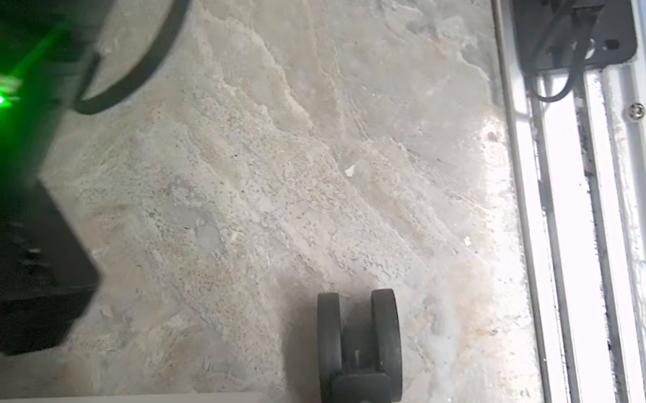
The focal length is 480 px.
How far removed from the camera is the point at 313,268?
294 millimetres

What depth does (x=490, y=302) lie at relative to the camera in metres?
0.284

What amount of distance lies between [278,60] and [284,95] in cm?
2.1

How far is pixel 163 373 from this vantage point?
0.295m

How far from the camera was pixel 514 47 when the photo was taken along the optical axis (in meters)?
0.297

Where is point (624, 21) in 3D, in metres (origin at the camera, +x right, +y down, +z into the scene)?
(0.186, -0.104, 0.279)

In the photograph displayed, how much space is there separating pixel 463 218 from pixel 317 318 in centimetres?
10.5

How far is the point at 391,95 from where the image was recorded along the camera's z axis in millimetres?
301

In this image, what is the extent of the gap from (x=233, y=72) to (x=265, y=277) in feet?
0.390

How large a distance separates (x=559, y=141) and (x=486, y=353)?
13.1cm

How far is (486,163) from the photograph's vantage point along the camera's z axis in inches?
11.53

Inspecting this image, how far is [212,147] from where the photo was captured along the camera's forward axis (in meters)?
0.305

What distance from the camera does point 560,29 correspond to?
0.915ft

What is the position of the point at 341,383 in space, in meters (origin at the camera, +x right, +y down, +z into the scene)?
(0.011, 0.088, 0.247)

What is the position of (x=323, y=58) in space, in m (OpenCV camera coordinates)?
(0.002, -0.082, 0.306)

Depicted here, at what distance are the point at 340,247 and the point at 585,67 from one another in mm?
185

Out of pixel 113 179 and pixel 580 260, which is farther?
pixel 113 179

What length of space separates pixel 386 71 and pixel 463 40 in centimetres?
5.3

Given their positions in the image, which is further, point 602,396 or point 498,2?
point 498,2

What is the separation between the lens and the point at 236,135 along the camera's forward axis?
305 millimetres
